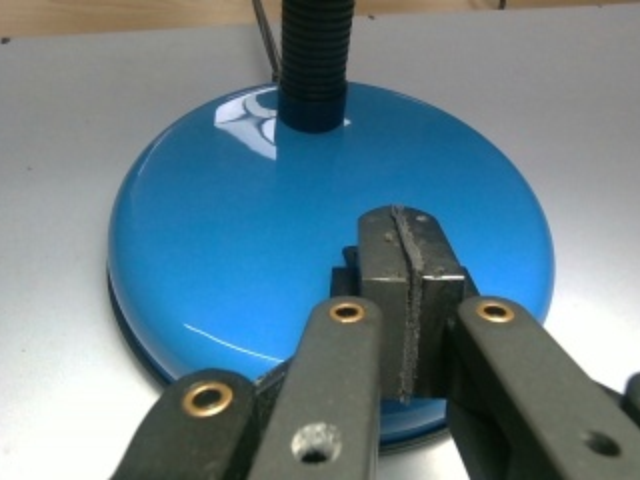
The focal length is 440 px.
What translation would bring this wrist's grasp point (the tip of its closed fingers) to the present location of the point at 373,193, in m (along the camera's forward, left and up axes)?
(0.024, 0.001, 0.017)

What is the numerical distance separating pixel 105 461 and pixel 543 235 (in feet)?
0.438

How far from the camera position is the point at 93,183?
6.51 inches

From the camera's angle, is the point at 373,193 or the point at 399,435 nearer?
the point at 399,435

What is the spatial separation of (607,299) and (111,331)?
161mm

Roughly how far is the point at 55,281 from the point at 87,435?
0.168ft

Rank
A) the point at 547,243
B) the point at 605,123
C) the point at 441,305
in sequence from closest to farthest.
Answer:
the point at 441,305
the point at 547,243
the point at 605,123

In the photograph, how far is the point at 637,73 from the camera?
0.855 ft

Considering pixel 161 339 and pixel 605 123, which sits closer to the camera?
pixel 161 339

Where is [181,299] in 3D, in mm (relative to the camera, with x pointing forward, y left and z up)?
(109, 34, -14)

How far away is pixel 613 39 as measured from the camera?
0.949 feet

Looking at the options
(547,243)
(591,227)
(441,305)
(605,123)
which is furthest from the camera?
(605,123)

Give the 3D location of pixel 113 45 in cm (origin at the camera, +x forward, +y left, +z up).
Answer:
(23.1, 10.7, 10.1)

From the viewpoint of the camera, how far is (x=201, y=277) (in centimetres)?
11.2

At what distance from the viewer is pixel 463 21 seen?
0.282 m

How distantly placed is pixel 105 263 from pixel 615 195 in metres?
0.204

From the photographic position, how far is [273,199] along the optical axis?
13.1cm

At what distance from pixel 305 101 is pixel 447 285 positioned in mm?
93

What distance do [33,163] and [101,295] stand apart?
0.072 metres

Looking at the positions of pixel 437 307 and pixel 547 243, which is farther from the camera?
pixel 547 243

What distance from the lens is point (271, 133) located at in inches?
5.92

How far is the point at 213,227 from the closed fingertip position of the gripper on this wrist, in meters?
0.049

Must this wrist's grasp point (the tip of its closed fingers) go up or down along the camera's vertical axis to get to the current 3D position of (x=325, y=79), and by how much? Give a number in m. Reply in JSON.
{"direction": "up", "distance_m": 0.054}

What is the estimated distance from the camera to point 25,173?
16.7 cm

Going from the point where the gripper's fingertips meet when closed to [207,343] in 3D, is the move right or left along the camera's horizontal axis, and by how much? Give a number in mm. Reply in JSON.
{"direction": "left", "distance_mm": 43}

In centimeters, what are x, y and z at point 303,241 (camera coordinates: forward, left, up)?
(12.1, 0.4, 0.0)

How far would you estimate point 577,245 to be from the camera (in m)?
0.160
